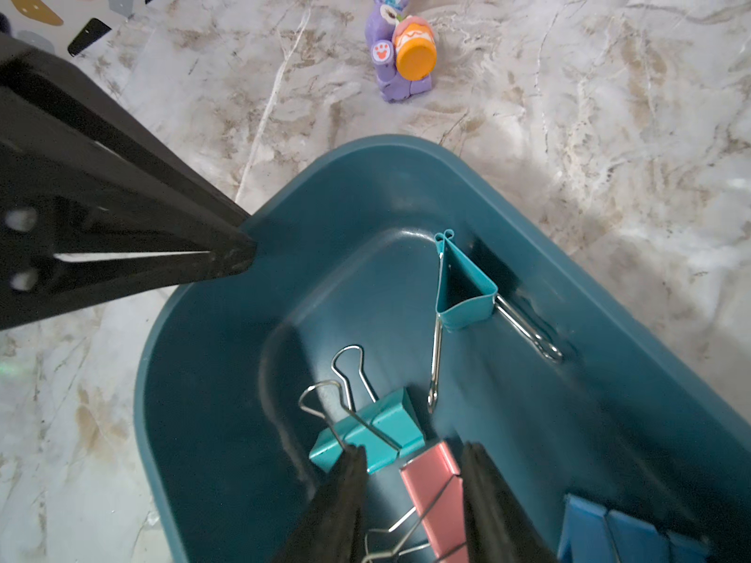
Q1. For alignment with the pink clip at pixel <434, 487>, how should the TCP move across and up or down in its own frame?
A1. 0.008 m to the right and 0.051 m down

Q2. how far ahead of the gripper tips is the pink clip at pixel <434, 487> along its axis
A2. ~0.024 m

